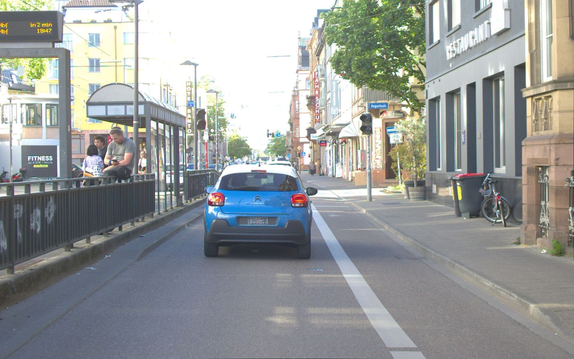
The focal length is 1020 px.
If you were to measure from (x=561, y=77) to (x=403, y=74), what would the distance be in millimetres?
29841

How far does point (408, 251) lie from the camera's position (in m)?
17.6

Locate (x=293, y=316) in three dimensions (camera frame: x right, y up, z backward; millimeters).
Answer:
(86, -1403, -10321)

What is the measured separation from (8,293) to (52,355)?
192cm

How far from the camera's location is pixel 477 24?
1066 inches

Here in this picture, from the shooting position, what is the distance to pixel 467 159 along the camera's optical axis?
30.3m

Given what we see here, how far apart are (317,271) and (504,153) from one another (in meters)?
12.2

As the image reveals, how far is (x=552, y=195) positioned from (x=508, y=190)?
4268 mm

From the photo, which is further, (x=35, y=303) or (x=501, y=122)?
(x=501, y=122)

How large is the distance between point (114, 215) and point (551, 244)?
7.01 m

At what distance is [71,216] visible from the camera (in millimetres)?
13320

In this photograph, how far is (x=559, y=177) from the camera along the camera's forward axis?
15401mm

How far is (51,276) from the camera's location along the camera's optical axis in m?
11.6

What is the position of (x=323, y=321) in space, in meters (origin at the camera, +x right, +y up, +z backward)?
(0.38, -1.42, -10.08)

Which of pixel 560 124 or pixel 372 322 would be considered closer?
pixel 372 322

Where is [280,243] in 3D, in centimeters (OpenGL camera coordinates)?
(-7, -105, -1609)

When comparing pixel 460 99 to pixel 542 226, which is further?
pixel 460 99

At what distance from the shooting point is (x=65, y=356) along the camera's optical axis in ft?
26.6

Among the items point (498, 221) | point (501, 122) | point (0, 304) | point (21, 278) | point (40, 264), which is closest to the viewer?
point (0, 304)

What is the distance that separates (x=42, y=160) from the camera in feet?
247

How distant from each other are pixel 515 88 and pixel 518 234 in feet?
16.2

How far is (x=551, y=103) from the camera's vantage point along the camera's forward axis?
1659cm

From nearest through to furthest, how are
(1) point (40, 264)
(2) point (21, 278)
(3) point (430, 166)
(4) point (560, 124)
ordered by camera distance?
(2) point (21, 278) < (1) point (40, 264) < (4) point (560, 124) < (3) point (430, 166)
